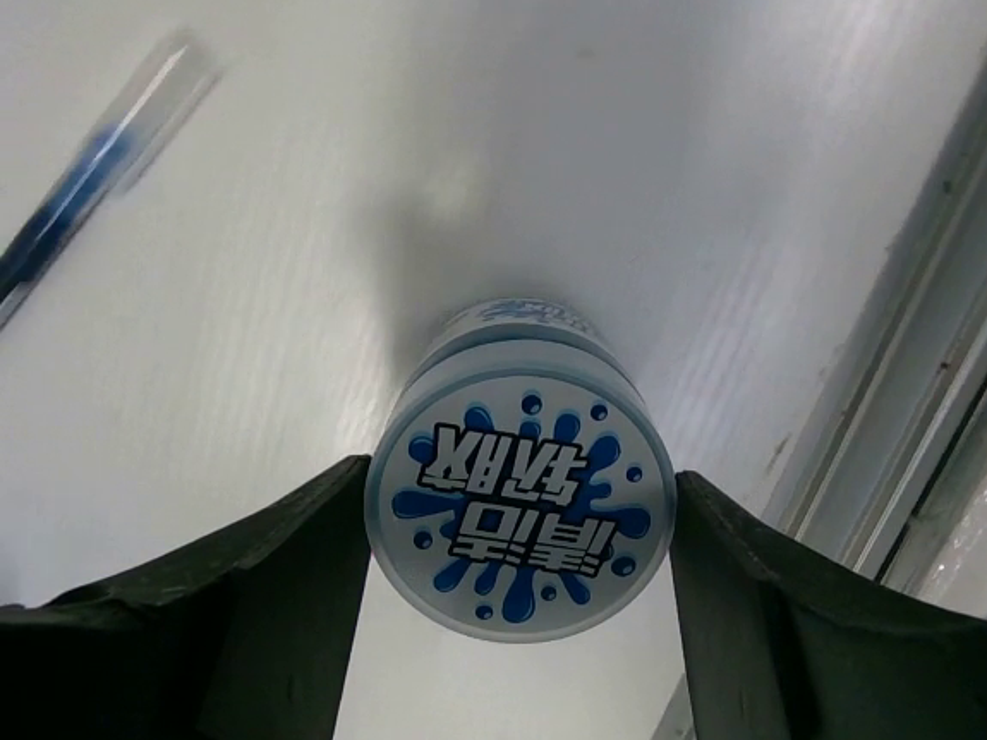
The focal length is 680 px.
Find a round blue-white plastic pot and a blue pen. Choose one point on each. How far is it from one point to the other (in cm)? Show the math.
Round blue-white plastic pot: pixel (520, 483), depth ≈ 13.4 cm
Blue pen: pixel (177, 76), depth ≈ 17.8 cm
Gap across the image ≈ 13.9 cm
Depth gap = 17.8 − 13.4 = 4.4 cm
Straight-line distance = √(gap across the image² + depth gap²) = √(13.9² + 4.4²) = 14.6 cm
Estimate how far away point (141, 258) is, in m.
0.19
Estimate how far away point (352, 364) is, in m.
0.21
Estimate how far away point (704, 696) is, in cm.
11.2
